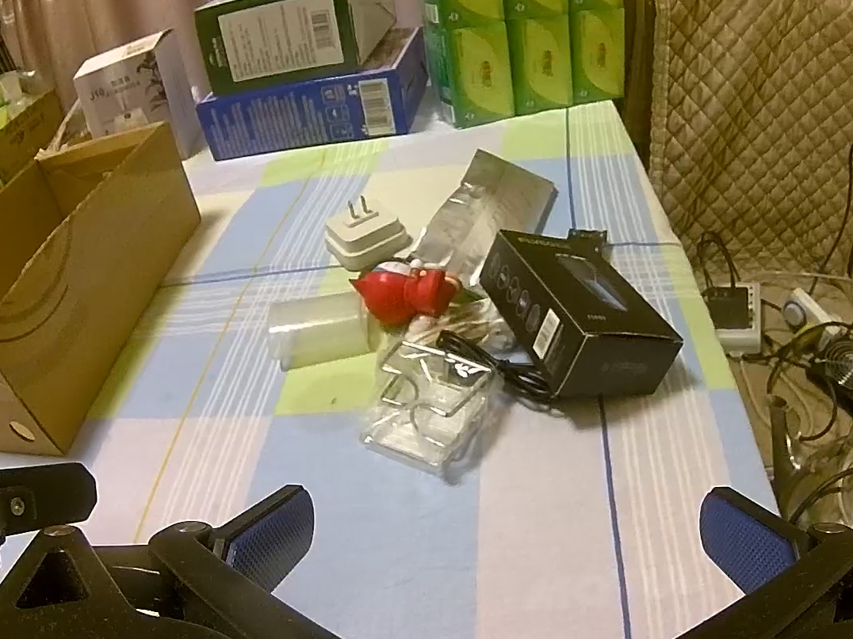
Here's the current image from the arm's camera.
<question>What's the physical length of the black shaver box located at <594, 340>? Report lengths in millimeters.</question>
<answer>It's 141 millimeters long.</answer>
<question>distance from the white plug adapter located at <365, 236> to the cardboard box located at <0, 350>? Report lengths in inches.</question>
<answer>My estimate is 12.3 inches.</answer>
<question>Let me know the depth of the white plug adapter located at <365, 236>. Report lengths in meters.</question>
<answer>Maybe 0.487 meters.</answer>
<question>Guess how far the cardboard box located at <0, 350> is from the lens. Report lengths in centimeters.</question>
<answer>29.0 centimeters from the camera.</answer>
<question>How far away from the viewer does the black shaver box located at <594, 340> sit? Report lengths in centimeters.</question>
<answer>About 31.4 centimeters from the camera.</answer>
